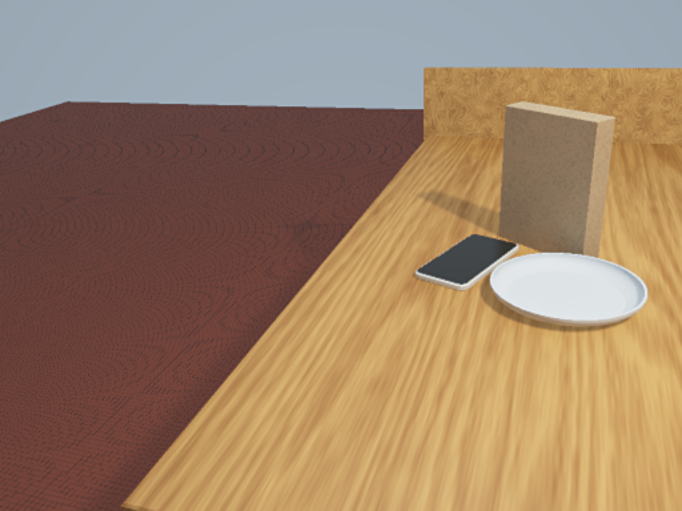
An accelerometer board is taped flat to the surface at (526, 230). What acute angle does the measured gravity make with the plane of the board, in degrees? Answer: 0
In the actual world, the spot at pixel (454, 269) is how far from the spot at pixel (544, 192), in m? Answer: 0.15
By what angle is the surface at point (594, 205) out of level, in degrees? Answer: 90
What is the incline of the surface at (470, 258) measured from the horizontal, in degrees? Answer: 0
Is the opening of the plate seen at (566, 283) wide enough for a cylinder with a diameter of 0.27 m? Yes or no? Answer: no
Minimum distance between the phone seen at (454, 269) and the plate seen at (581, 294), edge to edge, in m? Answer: 0.02
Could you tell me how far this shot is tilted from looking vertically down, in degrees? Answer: 66
